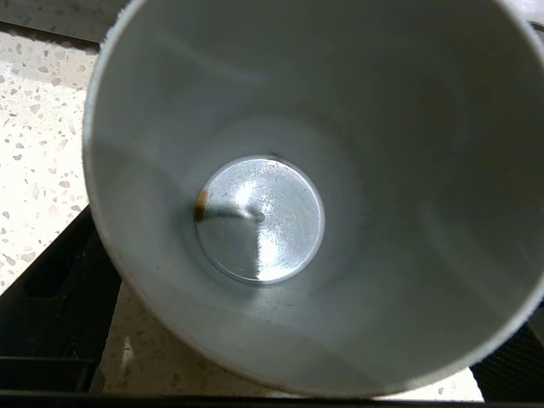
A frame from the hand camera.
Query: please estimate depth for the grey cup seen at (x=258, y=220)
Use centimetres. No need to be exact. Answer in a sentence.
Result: From the viewpoint of this photo, the grey cup seen at (x=258, y=220) is 16 cm away.
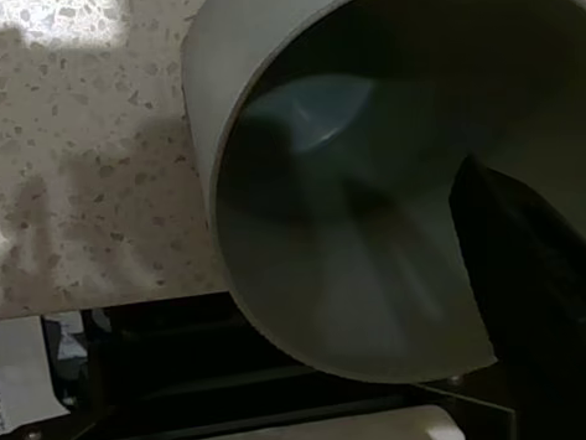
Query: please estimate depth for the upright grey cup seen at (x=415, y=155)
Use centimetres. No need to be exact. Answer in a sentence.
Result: From the viewpoint of this photo, the upright grey cup seen at (x=415, y=155) is 22 cm away.
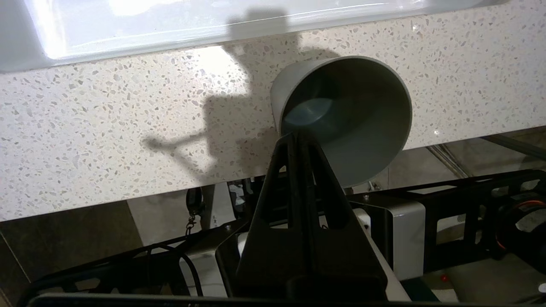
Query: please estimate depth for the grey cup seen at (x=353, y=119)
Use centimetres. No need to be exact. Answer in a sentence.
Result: From the viewpoint of this photo, the grey cup seen at (x=353, y=119) is 22 cm away.
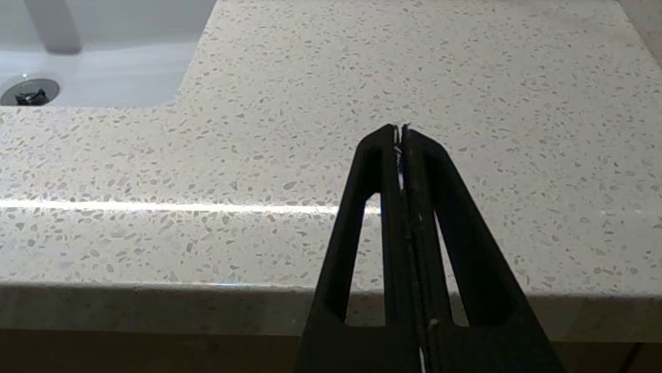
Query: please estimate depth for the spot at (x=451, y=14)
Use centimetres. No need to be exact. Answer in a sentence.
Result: From the viewpoint of this photo, the spot at (x=451, y=14) is 39 cm away.
